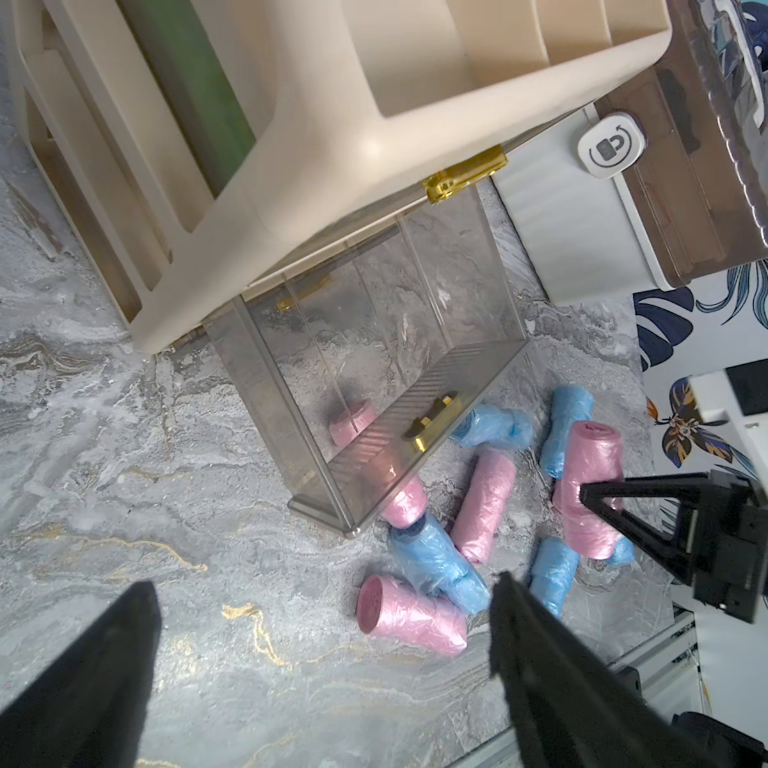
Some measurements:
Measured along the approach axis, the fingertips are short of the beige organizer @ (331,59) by 1.3 in.
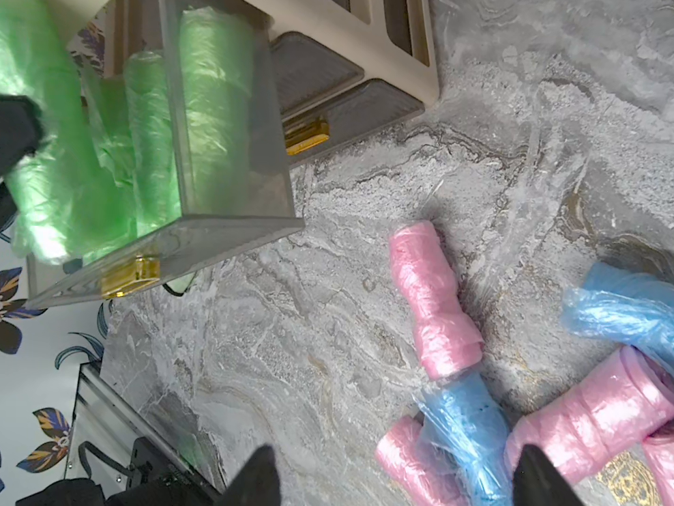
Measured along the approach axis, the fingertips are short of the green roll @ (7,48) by 5.9 in.
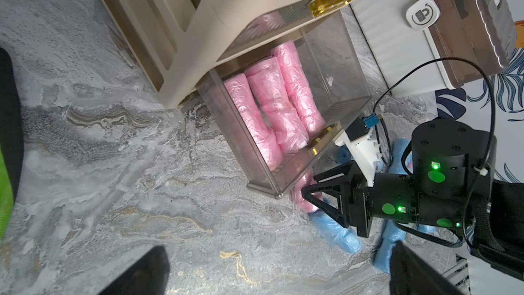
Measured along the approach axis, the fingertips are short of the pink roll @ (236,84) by 6.9 in.
